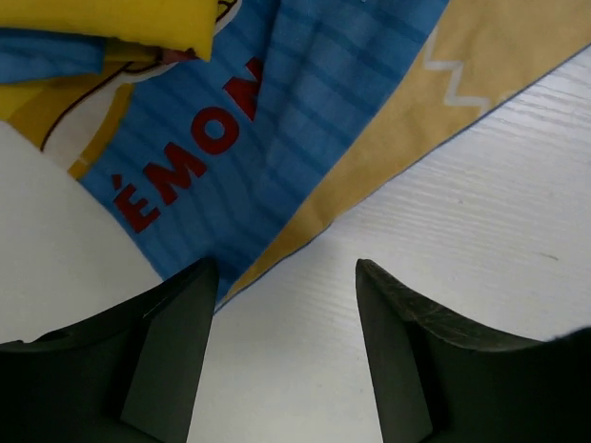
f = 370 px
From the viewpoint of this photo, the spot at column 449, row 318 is 8.4 centimetres away.
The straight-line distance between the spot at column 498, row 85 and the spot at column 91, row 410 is 16.3 centimetres.
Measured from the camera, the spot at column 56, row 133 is 15.4 centimetres away.
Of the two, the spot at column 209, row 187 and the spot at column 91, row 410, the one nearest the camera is the spot at column 91, row 410.
